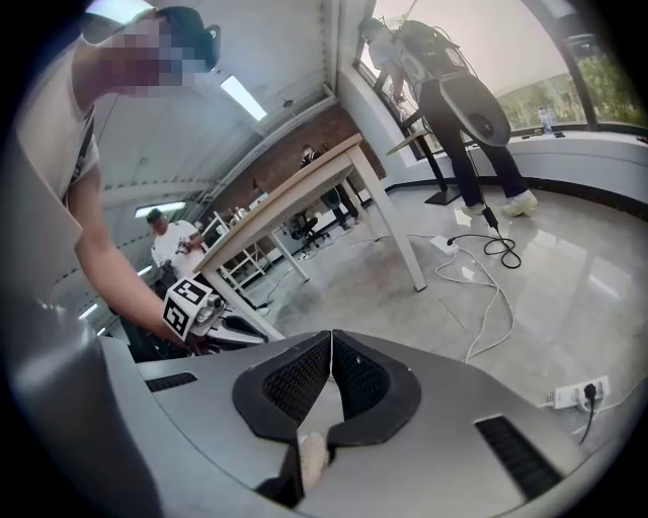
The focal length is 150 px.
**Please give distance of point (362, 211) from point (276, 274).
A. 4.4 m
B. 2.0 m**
B

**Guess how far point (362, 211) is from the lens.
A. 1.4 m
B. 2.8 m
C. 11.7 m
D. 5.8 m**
A

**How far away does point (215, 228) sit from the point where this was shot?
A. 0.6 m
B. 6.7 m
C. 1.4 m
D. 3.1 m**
D

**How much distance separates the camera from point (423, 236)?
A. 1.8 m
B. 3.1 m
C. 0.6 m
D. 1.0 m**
D

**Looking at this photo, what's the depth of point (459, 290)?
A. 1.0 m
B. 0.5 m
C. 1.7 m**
B

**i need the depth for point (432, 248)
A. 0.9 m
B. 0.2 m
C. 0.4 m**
A

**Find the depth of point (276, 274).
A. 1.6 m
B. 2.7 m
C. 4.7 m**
B

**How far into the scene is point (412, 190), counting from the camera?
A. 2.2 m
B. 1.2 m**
A

